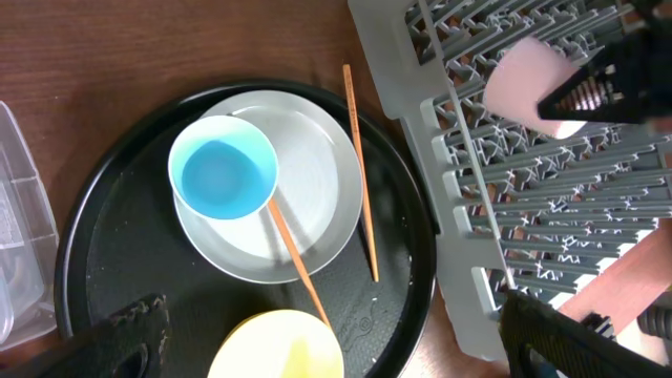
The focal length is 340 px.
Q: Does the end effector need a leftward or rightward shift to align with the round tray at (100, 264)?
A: Left.
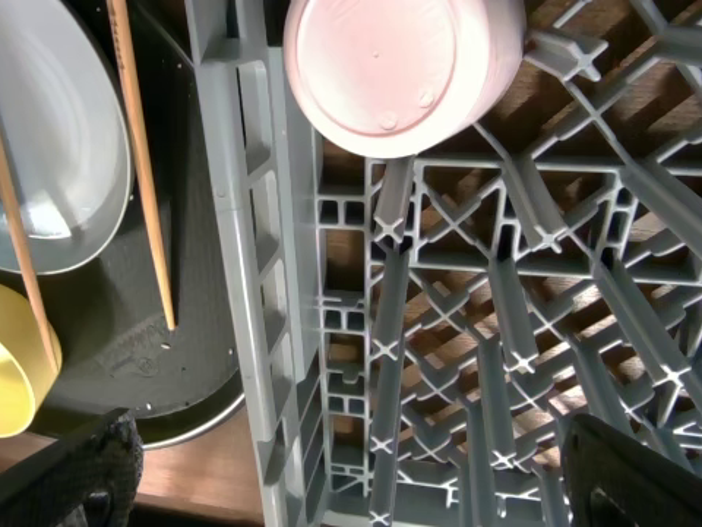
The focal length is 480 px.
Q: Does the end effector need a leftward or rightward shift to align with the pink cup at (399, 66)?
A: Right.
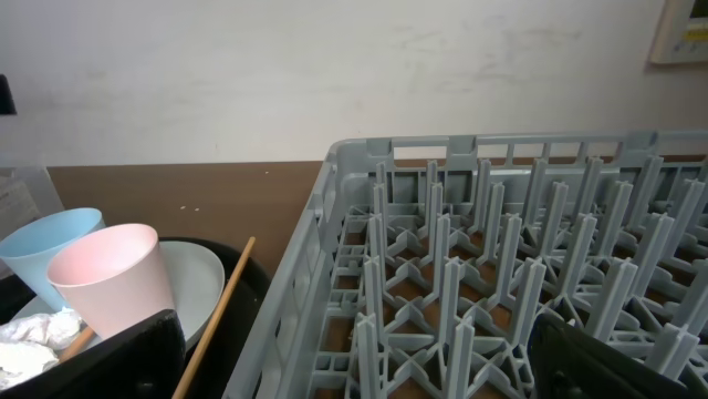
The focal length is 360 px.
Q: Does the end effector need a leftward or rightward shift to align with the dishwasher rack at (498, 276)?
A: Right.
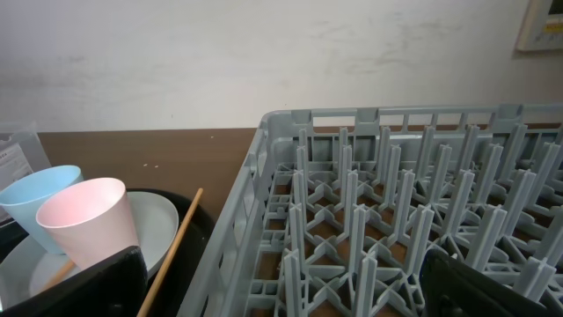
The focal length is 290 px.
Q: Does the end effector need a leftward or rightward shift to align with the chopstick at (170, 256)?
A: Left.
